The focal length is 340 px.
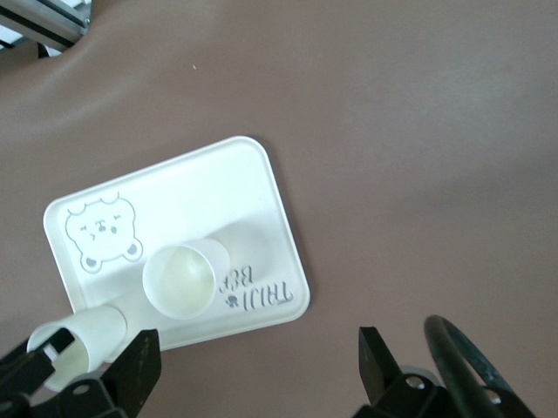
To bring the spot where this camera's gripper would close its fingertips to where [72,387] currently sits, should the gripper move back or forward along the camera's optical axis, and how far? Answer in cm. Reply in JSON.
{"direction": "back", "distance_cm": 6.2}

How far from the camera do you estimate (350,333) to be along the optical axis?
39.4 centimetres

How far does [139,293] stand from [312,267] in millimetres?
225

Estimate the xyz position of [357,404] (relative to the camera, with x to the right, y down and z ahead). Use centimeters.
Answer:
(9.1, 23.3, 40.1)

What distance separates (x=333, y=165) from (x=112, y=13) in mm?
323

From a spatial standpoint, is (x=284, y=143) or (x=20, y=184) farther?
(x=20, y=184)

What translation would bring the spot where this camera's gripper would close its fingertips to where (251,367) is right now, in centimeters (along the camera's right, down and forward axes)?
(-2.6, 13.6, 25.4)

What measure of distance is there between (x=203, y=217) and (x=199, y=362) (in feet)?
0.62

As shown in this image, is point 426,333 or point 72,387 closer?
point 72,387

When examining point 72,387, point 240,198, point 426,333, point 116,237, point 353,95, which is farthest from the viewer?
point 116,237

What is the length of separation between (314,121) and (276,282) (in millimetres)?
191

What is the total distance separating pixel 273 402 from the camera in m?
0.42

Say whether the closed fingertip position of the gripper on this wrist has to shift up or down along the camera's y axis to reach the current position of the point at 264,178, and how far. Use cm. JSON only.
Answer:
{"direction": "up", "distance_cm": 9.6}

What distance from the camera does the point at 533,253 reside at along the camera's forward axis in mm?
353

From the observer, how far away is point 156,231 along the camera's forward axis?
41.9cm

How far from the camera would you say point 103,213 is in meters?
0.43

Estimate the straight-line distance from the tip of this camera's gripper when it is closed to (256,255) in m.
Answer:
0.24

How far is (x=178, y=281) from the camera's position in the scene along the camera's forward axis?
373 millimetres

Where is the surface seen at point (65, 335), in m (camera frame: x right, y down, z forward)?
(-0.227, 0.132, 0.353)

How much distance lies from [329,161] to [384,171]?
0.06 m

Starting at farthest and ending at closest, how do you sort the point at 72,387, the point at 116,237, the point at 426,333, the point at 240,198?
1. the point at 116,237
2. the point at 240,198
3. the point at 426,333
4. the point at 72,387

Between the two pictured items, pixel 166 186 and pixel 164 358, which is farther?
pixel 164 358

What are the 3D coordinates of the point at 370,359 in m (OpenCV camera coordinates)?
(0.033, 0.056, 0.125)

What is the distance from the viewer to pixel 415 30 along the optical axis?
35.1 centimetres

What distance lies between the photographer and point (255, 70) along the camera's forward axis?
382mm

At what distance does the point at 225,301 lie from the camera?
0.41 metres

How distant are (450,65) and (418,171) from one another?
114mm
